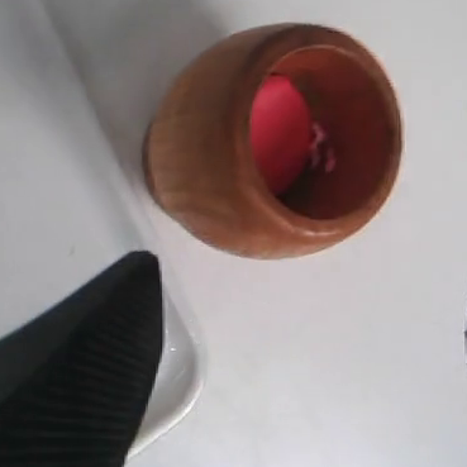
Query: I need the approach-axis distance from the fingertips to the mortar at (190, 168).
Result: 13.6 centimetres
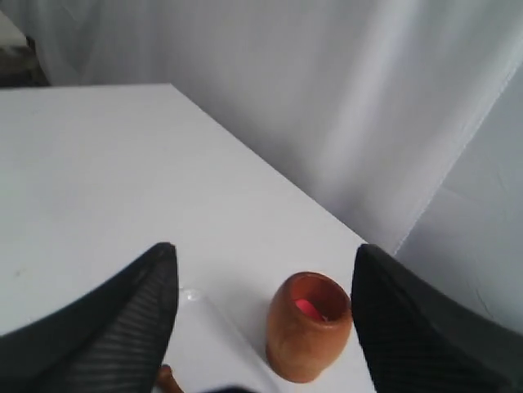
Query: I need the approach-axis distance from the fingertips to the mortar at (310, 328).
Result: 26.7 centimetres
